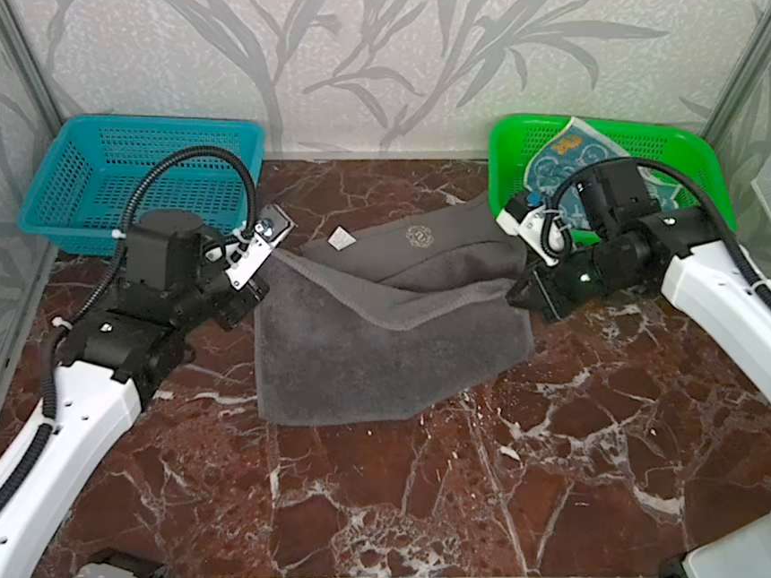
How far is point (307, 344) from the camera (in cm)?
91.0
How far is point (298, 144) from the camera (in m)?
1.264
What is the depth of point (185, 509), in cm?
84.0
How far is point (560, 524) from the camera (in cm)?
83.0
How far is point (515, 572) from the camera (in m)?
0.793
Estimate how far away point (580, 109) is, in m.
1.209
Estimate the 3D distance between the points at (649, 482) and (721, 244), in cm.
43.5
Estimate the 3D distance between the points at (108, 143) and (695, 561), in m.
1.052
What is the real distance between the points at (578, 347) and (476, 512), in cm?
29.8
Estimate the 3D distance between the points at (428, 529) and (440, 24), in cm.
75.0
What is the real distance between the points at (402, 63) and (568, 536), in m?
0.754
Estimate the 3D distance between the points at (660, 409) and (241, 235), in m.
0.660
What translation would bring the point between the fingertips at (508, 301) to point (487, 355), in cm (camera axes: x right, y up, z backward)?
-0.6, -9.1, -10.9
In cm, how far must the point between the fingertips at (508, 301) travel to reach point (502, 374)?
16.8
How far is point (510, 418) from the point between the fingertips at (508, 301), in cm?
19.6
